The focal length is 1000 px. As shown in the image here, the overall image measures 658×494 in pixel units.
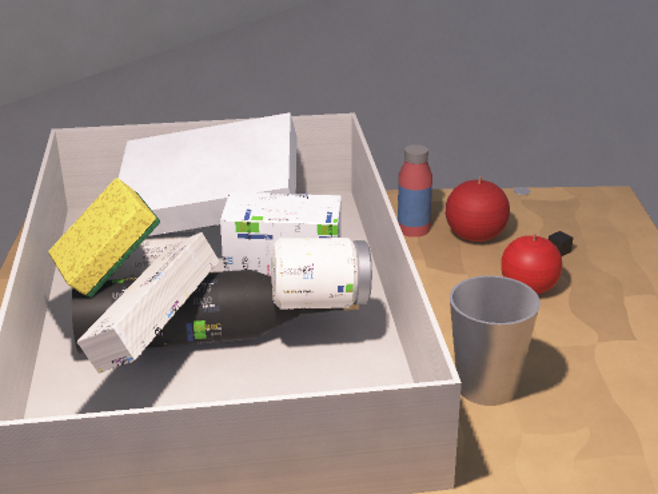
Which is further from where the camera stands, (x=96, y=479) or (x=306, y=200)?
(x=306, y=200)

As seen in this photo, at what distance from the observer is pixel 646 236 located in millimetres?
1294

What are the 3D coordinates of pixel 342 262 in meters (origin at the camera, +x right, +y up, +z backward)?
(0.014, -0.016, -1.013)

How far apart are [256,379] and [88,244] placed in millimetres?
221

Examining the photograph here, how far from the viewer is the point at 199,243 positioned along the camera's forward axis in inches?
40.96

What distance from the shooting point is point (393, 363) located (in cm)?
105.7

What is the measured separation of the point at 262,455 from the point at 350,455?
7.6 centimetres

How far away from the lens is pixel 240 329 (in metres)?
1.059

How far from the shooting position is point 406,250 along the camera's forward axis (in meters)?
1.031

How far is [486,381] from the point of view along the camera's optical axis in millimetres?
979

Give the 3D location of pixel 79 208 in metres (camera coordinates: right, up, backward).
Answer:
(-0.339, 0.052, -1.367)

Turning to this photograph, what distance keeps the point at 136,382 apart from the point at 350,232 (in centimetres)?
38.5

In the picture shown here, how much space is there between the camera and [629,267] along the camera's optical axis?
1227 millimetres

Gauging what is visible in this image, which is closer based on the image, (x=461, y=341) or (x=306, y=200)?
(x=461, y=341)

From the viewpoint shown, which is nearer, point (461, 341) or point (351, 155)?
point (461, 341)

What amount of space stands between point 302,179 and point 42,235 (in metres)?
0.381

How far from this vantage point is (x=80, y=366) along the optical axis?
106.0 centimetres
